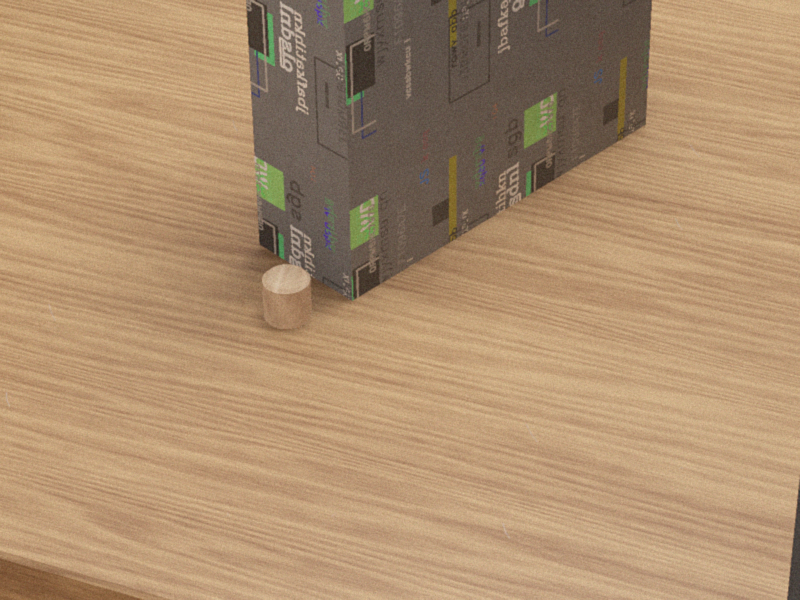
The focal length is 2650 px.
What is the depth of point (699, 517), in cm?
104.4
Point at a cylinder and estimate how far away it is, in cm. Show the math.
Location: (287, 296)
Opposite edges: (285, 264), (288, 329)
Size in the image = √((288 − 285)² + (329 − 264)²) = 65 px
Real size ≈ 2.8 cm
Depth = focal length × real size / size in the image = 2650 × 2.8 / 65 = 114.2 cm
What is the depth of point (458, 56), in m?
1.137
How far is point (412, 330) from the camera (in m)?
1.142
